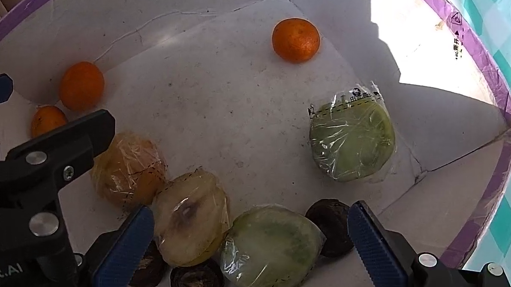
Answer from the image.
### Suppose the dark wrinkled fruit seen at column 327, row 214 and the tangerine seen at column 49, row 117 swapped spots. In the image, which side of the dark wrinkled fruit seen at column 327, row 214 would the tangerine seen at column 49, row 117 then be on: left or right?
right

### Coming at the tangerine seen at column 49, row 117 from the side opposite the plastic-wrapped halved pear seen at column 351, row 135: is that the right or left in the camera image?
left

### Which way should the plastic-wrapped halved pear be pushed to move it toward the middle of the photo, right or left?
left

